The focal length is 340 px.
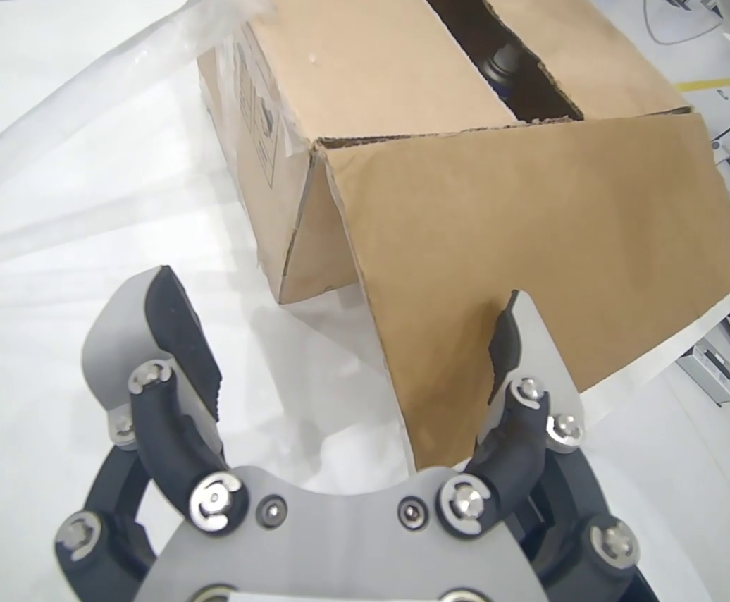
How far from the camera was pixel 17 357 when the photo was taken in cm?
18.9

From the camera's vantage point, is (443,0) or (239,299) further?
(443,0)

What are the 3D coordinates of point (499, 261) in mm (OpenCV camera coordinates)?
(55, -16, 139)

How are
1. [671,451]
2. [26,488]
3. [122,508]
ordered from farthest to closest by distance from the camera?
[671,451] > [26,488] > [122,508]

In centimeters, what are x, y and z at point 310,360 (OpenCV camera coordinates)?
(-4.0, 4.4, 24.8)

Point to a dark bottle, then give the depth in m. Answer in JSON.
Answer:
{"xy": [502, 63], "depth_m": 0.270}

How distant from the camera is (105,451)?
190mm

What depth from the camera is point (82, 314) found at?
21.0 cm

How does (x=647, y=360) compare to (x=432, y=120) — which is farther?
(x=647, y=360)

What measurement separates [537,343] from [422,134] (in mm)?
91

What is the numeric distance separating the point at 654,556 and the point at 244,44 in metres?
1.369

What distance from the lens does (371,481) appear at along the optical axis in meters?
0.233

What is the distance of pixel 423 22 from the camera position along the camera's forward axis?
6.45 inches

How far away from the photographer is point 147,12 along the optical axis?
31.9cm

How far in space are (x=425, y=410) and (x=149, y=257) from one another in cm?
22.4

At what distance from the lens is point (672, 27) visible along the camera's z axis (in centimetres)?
299.5

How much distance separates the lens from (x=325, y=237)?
0.178 metres

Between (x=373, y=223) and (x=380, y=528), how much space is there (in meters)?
0.089
